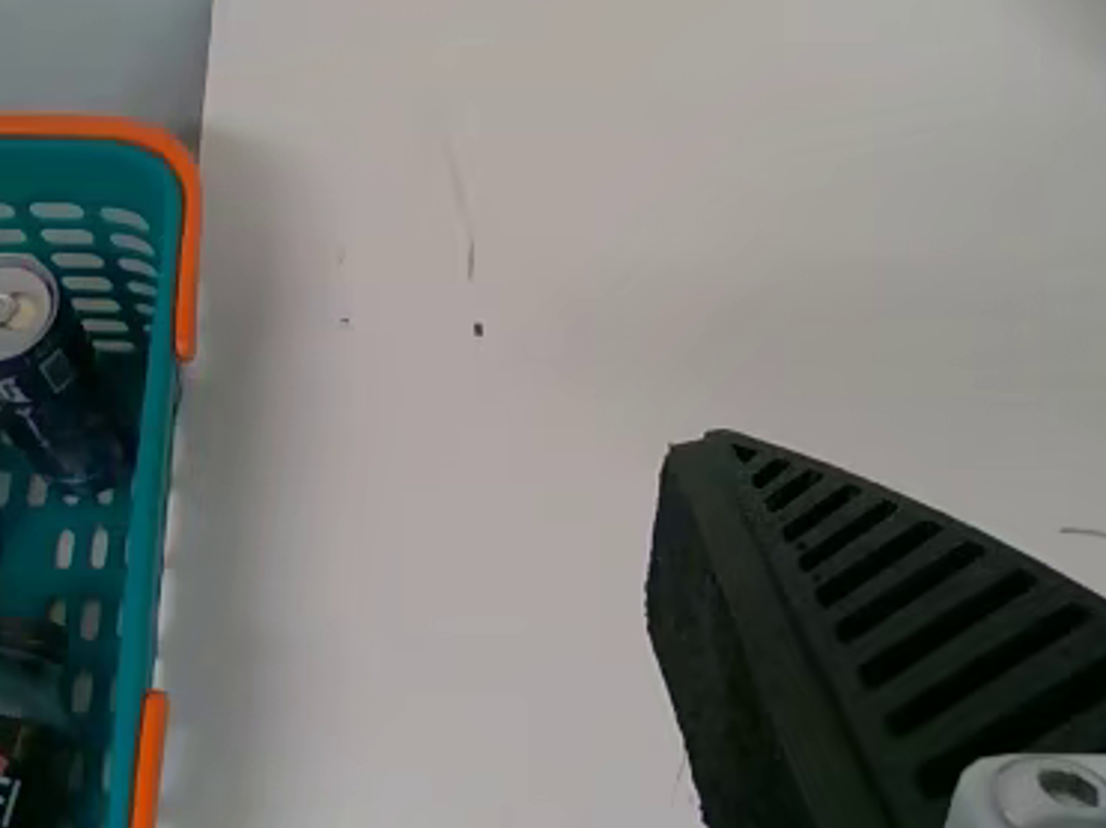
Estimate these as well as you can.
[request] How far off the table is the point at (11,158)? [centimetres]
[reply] The point at (11,158) is 3.2cm above the table.
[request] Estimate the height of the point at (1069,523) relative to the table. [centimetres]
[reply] Relative to the table, the height of the point at (1069,523) is 0.0cm.
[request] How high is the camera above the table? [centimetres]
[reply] The lens's height over the table is 44.4cm.
